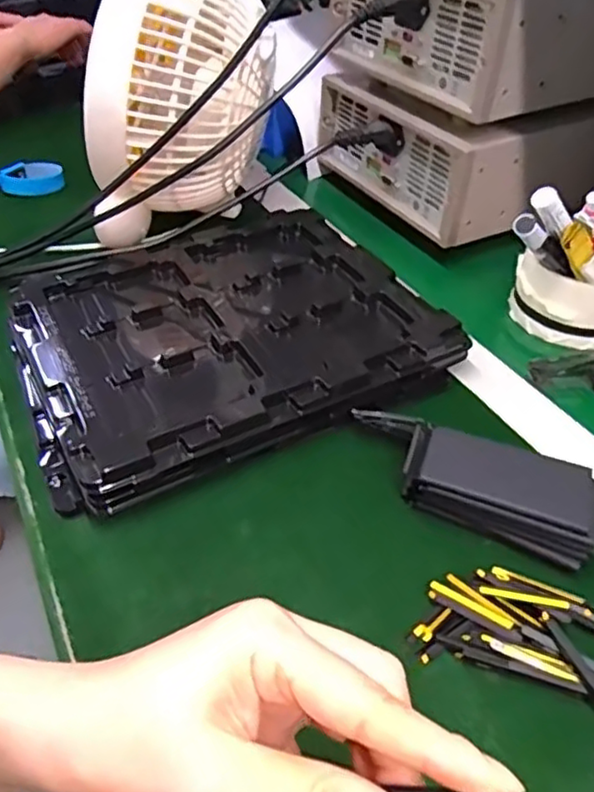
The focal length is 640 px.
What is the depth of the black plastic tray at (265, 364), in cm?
46.7
